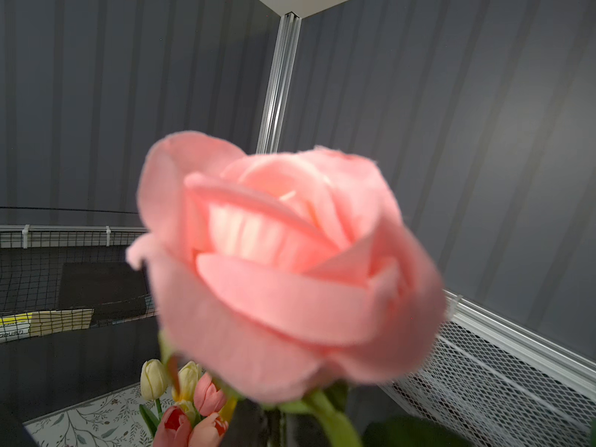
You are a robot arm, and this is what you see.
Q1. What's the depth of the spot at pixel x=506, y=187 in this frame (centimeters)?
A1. 35.8 cm

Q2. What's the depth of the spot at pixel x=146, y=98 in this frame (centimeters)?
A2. 49.2 cm

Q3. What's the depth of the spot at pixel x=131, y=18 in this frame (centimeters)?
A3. 43.9 cm

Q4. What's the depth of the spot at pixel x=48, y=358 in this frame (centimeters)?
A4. 50.5 cm

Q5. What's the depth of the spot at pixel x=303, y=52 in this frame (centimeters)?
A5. 63.8 cm

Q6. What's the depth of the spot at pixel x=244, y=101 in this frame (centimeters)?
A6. 63.9 cm

